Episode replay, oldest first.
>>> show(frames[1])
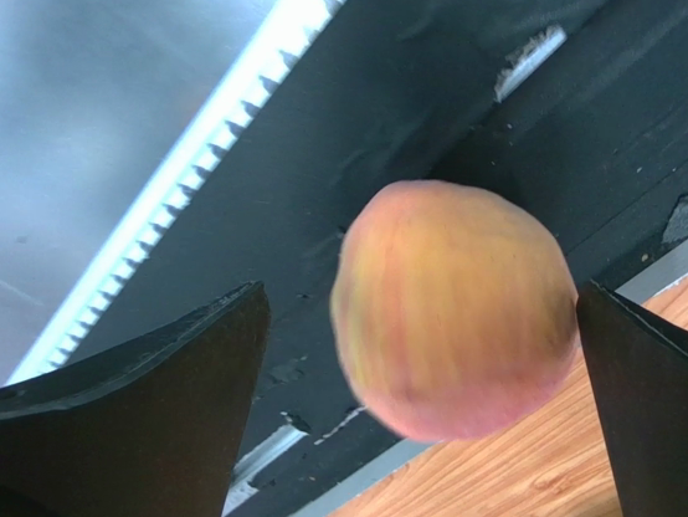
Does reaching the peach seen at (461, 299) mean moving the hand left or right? right
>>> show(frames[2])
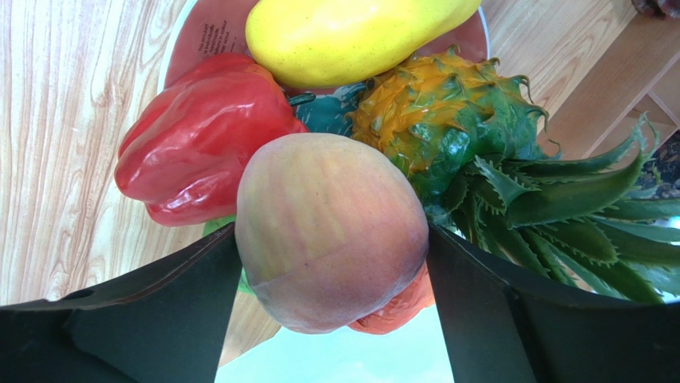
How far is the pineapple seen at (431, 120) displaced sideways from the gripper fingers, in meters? 0.042 to the right
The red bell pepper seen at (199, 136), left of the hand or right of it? left
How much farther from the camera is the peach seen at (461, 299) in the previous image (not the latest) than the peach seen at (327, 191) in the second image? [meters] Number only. 0.021
